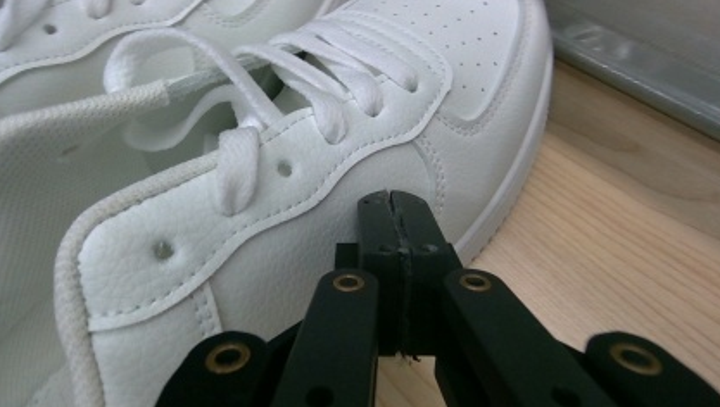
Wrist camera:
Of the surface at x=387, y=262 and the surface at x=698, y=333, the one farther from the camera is the surface at x=698, y=333.
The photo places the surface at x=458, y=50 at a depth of 131 millimeters.
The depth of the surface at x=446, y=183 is 120 millimeters.
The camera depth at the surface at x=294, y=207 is 91 millimeters.
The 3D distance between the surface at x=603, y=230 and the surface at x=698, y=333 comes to 46 millimeters.
